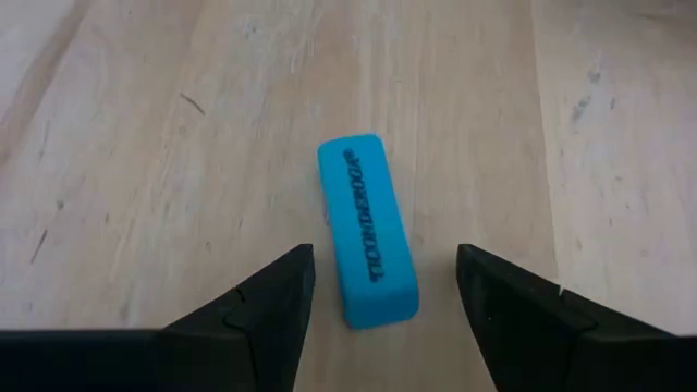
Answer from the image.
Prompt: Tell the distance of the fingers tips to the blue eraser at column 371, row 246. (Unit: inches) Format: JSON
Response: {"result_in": 0.3}

